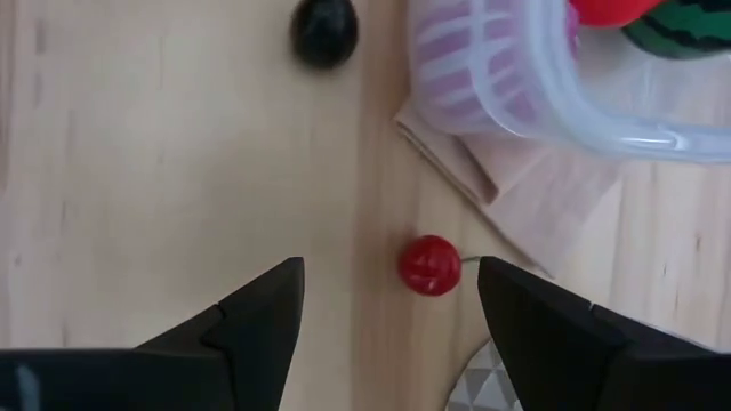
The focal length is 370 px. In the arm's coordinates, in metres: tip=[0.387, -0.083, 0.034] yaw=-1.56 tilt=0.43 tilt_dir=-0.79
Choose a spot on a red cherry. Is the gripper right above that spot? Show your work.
Red cherry: at (430, 263)
Spot straight below the gripper: (362, 252)
Gap right in the picture ≈ 0.021 m
Gap up in the picture ≈ -0.003 m
Picture right, in the arm's axes = (cos(yaw), sin(yaw)) = (cos(-1.56), sin(-1.56)) = (0.011, -1.000)
Picture up, in the arm's axes = (-sin(yaw), cos(yaw)) = (1.000, 0.011)
Move = gap right * picture right + gap up * picture up = 0.021 * (0.011, -1.000) + (-0.003) * (1.000, 0.011) = (-0.003, -0.021) m
Goal = tip + move = (0.387, -0.083) + (-0.003, -0.021) = (0.384, -0.104) m
Distance to move = sqrt((-0.003)^2 + (-0.021)^2) = 0.021 m
Lined up (within 0.02 m)? 0.021 >= 0.02, so no
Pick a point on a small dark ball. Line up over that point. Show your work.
Small dark ball: at (323, 30)
Spot straight below the gripper: (362, 252)
Gap right in the picture ≈ -0.018 m
Gap up in the picture ≈ 0.073 m
Picture right, in the arm's axes = (cos(yaw), sin(yaw)) = (cos(-1.56), sin(-1.56)) = (0.011, -1.000)
Picture up, in the arm's axes = (-sin(yaw), cos(yaw)) = (1.000, 0.011)
Move = gap right * picture right + gap up * picture up = -0.018 * (0.011, -1.000) + 0.073 * (1.000, 0.011) = (0.073, 0.019) m
Goal = tip + move = (0.387, -0.083) + (0.073, 0.019) = (0.460, -0.064) m
Distance to move = sqrt(0.073^2 + 0.019^2) = 0.075 m
Lined up before moving (within 0.02 m)? 0.075 >= 0.02, so no
